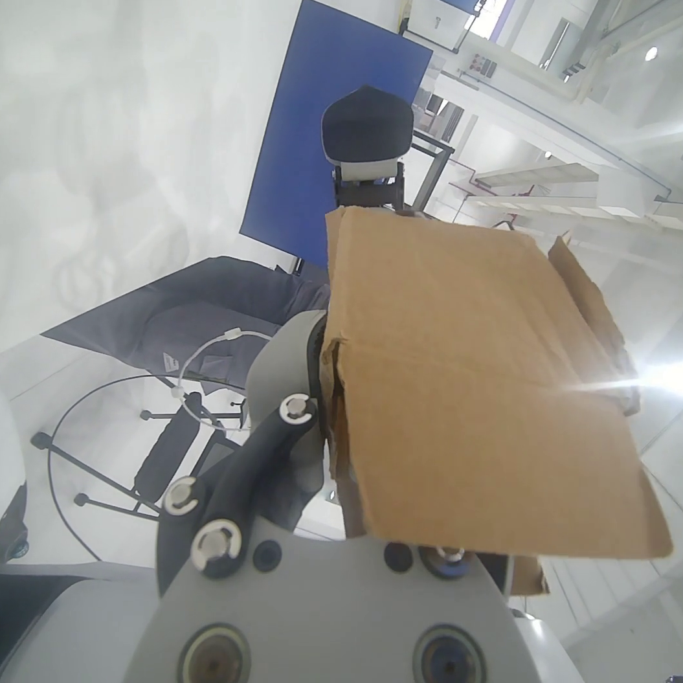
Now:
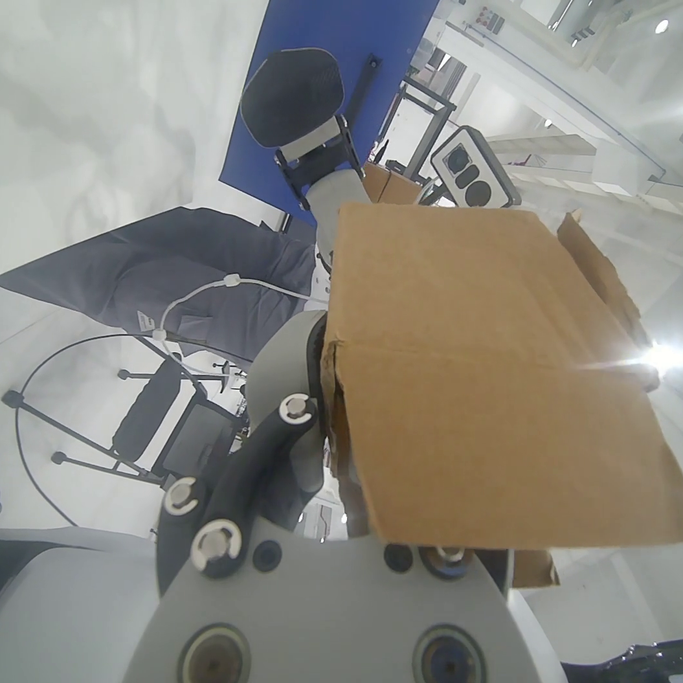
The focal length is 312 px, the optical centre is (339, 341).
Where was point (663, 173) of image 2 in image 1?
[668, 193]
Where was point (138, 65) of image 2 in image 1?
[172, 146]
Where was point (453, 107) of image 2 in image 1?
[452, 150]
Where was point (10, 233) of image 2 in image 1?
[67, 289]
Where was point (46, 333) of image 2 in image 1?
[75, 377]
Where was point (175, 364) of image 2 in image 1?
[196, 404]
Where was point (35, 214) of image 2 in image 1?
[88, 273]
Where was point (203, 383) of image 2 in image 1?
[222, 421]
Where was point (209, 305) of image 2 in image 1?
[229, 345]
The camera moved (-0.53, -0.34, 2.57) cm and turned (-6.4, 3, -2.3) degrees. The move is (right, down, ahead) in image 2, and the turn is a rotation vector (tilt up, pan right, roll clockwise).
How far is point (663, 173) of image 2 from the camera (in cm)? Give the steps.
Match in image 1: (668, 193)
Lens distortion: too large to triangulate
Estimated depth ≈ 445.1 cm
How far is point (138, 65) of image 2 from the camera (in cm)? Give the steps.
Match in image 1: (172, 146)
Lens distortion: too large to triangulate
Estimated depth ≈ 21.8 cm
